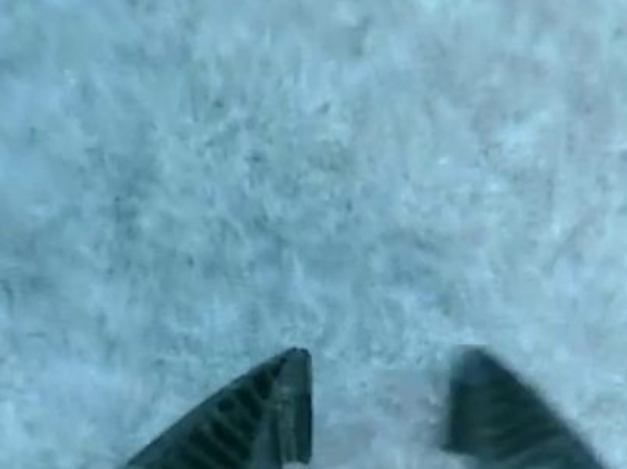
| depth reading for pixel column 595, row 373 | 12.5 centimetres |
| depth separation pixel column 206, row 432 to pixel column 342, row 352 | 2.2 centimetres |
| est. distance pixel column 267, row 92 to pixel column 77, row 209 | 3.7 centimetres |
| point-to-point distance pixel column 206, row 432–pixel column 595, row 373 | 7.0 centimetres |
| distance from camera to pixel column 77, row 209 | 12.1 centimetres |
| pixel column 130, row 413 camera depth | 12.6 centimetres |
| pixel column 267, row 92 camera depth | 11.8 centimetres |
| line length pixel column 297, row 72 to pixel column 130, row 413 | 6.6 centimetres |
